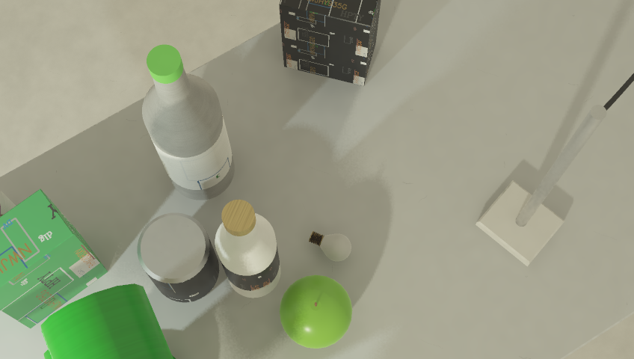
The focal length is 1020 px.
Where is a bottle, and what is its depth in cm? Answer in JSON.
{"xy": [247, 250], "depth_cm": 97.0}
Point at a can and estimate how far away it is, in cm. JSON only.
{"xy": [179, 256], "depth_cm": 103.1}
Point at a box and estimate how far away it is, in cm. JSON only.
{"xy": [330, 37], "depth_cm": 110.3}
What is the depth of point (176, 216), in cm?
104.4
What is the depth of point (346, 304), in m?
1.069
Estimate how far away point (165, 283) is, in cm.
102.8
